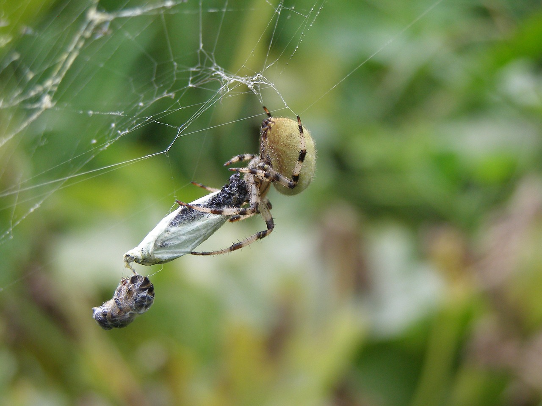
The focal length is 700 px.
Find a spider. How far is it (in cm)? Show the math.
Location: (268, 170)
Opposite edges: (213, 254), (302, 125)
Apparent size = sqrt((302 - 213)^2 + (254 - 125)^2) = 157 px
Physical size: about 2.3 cm
Distance = focal length * physical size / apparent size = 700 * 2.3 / 157 = 10.3 cm
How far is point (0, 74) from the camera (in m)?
0.144
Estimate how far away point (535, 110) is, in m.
0.137
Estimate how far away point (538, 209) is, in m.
0.125
